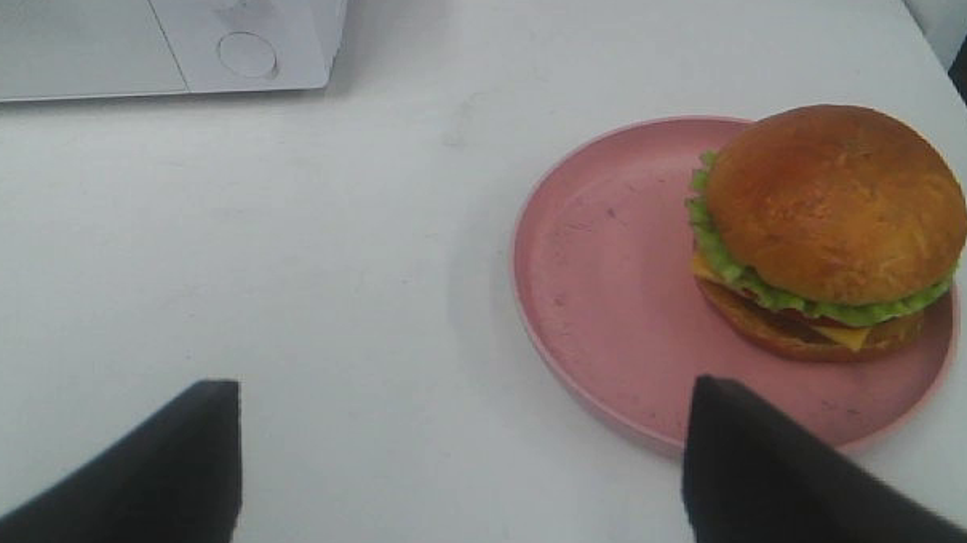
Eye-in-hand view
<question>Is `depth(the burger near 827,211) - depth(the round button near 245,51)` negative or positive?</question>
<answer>Negative</answer>
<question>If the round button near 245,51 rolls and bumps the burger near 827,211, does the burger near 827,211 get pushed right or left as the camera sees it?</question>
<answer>Right</answer>
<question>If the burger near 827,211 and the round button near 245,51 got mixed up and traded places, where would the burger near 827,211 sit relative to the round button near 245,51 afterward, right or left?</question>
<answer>Left</answer>
